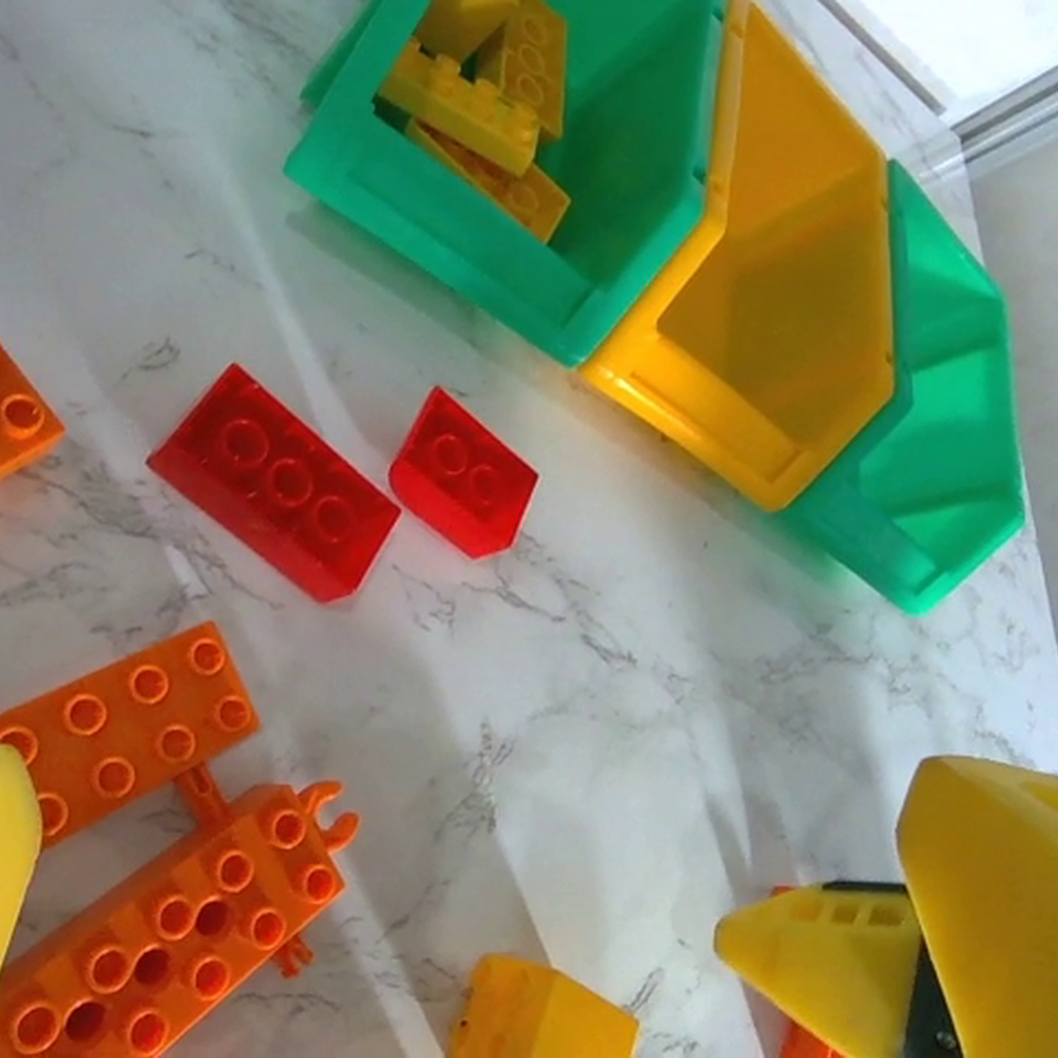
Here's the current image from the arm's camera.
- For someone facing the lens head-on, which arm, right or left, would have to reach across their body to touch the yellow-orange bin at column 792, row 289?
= right
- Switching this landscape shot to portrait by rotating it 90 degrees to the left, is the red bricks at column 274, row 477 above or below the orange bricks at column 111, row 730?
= above
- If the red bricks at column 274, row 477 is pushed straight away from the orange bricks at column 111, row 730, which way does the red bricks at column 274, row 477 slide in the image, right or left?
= right
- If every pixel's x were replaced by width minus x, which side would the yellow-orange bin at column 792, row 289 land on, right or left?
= left
